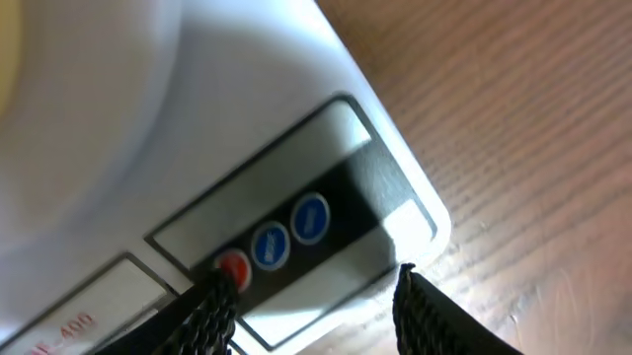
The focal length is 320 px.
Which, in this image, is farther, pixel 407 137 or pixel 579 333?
pixel 579 333

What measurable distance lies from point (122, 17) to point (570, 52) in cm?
13.2

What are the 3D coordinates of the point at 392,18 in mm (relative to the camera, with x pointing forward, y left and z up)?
(100, -23, 50)

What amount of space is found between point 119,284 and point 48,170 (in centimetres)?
3.9

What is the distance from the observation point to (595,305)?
0.423 ft

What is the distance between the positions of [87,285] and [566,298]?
169 millimetres

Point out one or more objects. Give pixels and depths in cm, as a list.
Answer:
- white scale [118,148]: 7.0 cm

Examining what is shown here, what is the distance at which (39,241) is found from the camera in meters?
0.08

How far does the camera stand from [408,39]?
0.335ft

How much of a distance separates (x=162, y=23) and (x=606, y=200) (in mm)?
157

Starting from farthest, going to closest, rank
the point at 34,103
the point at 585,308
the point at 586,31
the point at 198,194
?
the point at 585,308
the point at 586,31
the point at 198,194
the point at 34,103

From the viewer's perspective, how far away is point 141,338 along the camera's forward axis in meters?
0.06

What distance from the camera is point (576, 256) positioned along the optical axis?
0.406ft

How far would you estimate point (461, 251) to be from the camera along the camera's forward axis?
0.391 feet

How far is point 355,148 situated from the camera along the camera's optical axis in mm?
87

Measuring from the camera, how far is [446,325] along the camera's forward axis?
0.213ft

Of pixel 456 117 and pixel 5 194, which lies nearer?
pixel 5 194

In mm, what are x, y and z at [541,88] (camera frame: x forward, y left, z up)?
(109, -76, 31)
